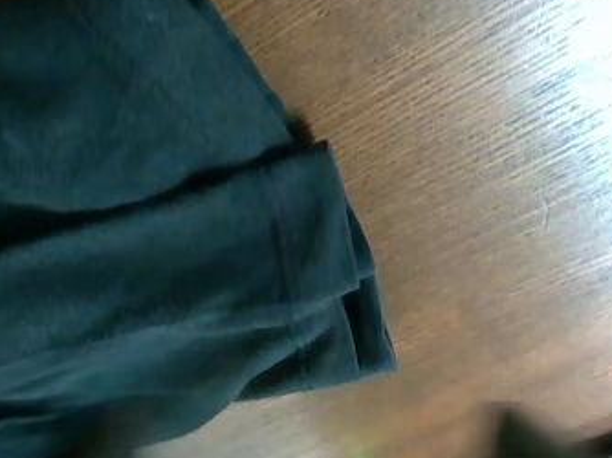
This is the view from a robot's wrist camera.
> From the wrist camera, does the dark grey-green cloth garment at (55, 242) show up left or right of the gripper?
left
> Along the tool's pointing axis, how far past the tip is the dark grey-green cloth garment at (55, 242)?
100 mm
